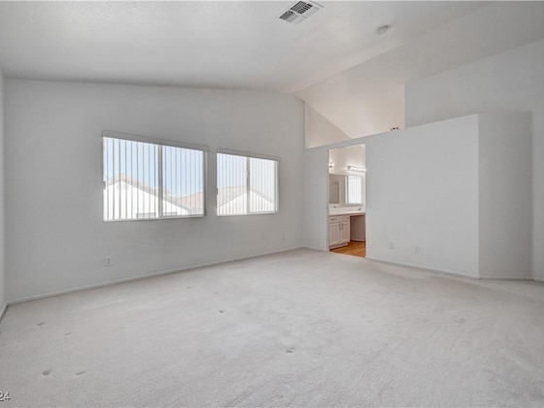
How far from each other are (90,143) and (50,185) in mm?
712

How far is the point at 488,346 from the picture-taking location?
7.40 ft

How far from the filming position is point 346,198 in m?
8.21

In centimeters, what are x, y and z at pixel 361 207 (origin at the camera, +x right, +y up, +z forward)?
(258, -11, 832)

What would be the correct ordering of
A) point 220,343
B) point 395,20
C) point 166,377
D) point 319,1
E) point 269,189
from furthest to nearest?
point 269,189
point 395,20
point 319,1
point 220,343
point 166,377

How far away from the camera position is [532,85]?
415 cm

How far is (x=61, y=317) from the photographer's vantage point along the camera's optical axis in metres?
2.78

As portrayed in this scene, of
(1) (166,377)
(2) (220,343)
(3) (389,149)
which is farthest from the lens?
(3) (389,149)

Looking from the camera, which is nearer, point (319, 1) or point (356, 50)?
point (319, 1)

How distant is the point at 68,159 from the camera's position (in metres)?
3.52

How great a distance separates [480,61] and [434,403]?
5.10m

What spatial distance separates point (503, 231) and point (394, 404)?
384 cm

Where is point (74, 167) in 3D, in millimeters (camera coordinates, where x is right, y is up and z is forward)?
(-2532, 470, 3570)

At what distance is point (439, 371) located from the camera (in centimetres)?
193

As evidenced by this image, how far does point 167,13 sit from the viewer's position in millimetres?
2488

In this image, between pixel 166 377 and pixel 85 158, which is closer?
pixel 166 377

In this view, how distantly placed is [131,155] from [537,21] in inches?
224

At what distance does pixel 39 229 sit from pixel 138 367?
2471 mm

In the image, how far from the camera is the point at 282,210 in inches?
251

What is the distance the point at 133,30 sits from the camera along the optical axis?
2.62m

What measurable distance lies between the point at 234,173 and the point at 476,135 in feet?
12.9

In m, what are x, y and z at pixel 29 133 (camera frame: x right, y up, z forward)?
(-2.86, 0.83, 3.27)

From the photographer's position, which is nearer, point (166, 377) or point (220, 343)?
point (166, 377)
